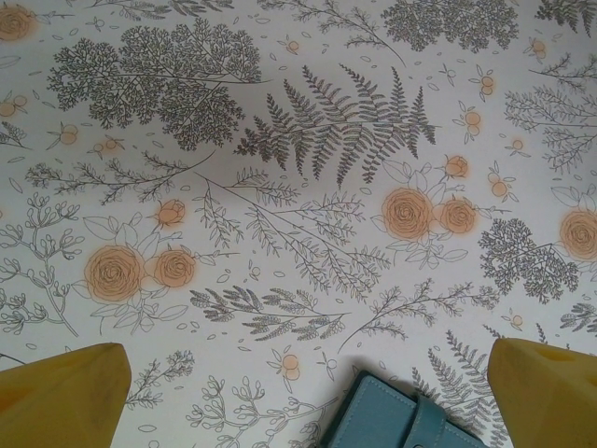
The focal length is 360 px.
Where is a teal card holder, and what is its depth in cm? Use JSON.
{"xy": [378, 417], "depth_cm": 23.5}
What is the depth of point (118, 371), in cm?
8.9
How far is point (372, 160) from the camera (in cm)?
28.2
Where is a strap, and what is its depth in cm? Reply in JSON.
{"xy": [425, 431], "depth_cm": 23.3}
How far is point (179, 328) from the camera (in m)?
0.250
